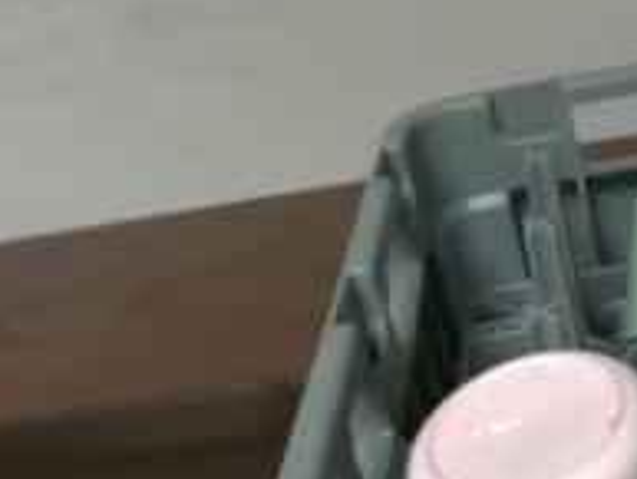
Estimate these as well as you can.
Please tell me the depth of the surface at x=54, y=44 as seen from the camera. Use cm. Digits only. 64.8
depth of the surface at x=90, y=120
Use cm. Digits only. 66.6
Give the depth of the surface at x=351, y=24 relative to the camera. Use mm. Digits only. 607
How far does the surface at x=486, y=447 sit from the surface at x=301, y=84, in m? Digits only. 0.426
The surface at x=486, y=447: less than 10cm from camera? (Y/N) N
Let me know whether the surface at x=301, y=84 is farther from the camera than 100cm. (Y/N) N
